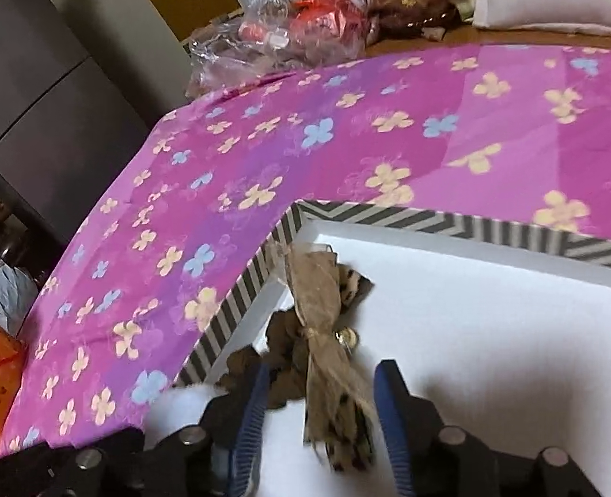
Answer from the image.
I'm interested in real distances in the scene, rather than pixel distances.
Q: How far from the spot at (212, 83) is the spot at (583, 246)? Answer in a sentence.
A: Measured point to point, the spot at (583, 246) and the spot at (212, 83) are 72.1cm apart.
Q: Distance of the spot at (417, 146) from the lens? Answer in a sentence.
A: The range from the camera to the spot at (417, 146) is 29.7cm.
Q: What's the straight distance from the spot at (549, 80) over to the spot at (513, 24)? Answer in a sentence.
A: The spot at (549, 80) and the spot at (513, 24) are 32.5cm apart.
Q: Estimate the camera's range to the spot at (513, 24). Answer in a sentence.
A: Seen from the camera, the spot at (513, 24) lies at a depth of 46.1cm.
